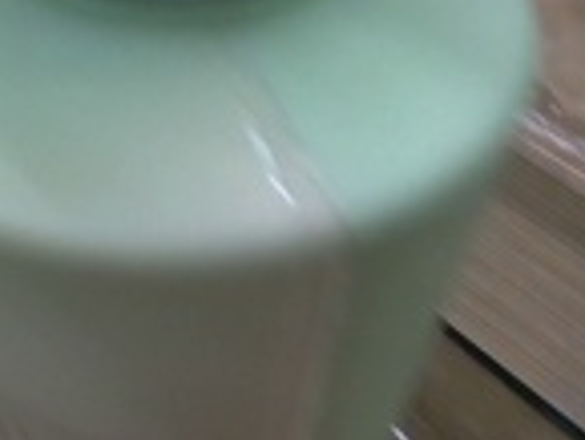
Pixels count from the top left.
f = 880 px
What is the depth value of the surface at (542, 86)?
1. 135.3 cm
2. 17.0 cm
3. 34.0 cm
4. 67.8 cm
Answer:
3.
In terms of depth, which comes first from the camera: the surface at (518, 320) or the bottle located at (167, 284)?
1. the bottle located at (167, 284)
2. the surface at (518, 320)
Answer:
1.
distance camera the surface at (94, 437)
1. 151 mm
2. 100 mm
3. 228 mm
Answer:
2.
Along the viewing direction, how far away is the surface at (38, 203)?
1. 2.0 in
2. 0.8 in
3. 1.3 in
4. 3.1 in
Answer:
4.
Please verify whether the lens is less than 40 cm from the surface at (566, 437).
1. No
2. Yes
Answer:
2.
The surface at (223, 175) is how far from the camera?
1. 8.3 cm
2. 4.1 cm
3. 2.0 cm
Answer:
1.
